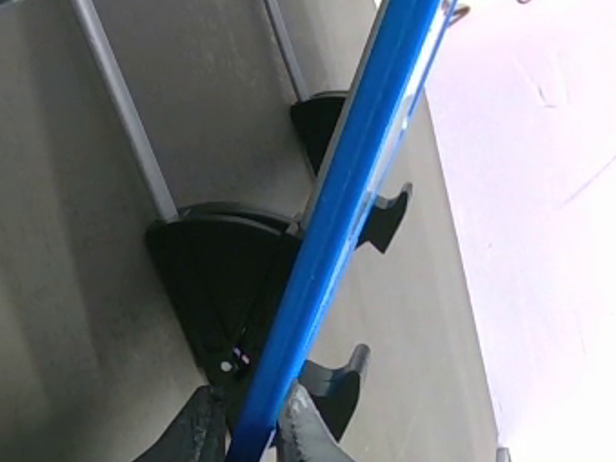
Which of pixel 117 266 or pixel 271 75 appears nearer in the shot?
pixel 117 266

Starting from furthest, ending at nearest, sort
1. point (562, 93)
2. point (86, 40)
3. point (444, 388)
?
point (562, 93), point (444, 388), point (86, 40)

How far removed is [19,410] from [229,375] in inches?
2.74

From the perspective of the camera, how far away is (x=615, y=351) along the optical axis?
81.8 centimetres

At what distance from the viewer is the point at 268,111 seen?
0.289m

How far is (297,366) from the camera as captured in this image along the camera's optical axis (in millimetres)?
118

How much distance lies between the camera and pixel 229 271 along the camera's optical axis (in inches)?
6.84

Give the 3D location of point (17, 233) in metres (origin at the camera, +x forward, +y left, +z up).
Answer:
(0.130, 0.055, 0.000)

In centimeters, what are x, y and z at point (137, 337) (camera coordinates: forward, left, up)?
(16.1, 4.0, -2.5)

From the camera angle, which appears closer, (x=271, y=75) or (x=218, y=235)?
(x=218, y=235)

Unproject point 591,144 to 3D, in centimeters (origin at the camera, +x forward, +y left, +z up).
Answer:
(77.8, -29.2, 8.7)

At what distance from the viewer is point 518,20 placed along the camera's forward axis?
77.2 centimetres

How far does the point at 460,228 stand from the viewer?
833 mm

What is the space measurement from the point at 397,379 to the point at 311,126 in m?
0.159

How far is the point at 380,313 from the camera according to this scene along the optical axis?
391mm

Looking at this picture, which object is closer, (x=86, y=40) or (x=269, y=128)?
(x=86, y=40)

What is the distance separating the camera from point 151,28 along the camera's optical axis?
0.206 metres

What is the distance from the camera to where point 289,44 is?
0.330 meters

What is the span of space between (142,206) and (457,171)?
26.68 inches

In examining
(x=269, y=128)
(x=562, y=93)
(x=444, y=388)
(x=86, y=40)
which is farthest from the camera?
(x=562, y=93)

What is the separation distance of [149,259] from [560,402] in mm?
775

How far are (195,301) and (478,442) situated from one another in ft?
1.853
